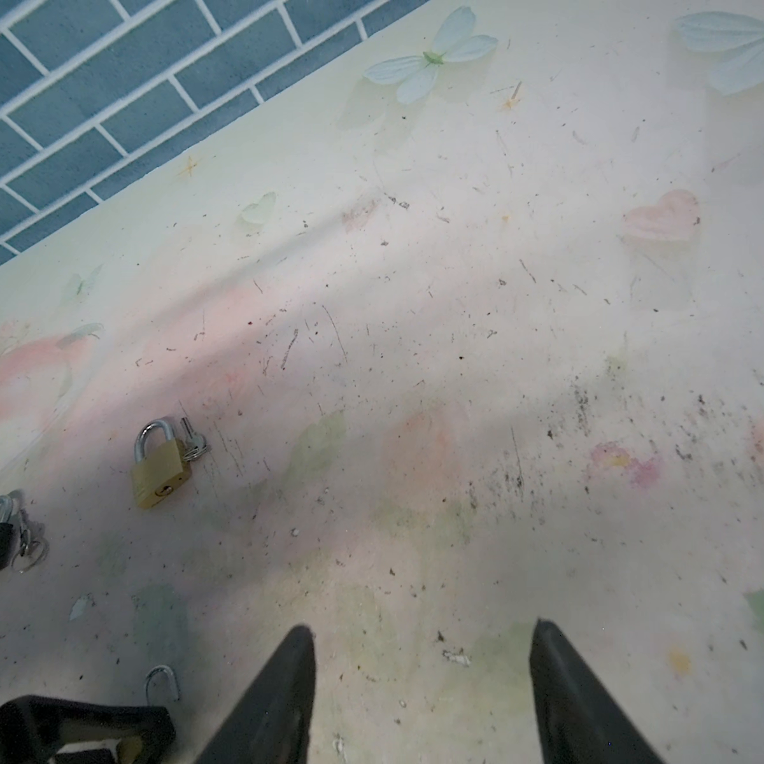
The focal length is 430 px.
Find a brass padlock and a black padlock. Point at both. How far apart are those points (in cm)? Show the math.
Brass padlock: pixel (161, 470), depth ≈ 26.2 cm
Black padlock: pixel (0, 545), depth ≈ 28.5 cm
Difference in the image plane ≈ 13.1 cm
Depth difference = 28.5 − 26.2 = 2.3 cm
Distance = √(difference in the image plane² + depth difference²) = √(13.1² + 2.3²) = 13.3 cm
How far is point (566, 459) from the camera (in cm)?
19.5
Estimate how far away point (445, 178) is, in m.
0.297
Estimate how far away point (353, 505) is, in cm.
22.0
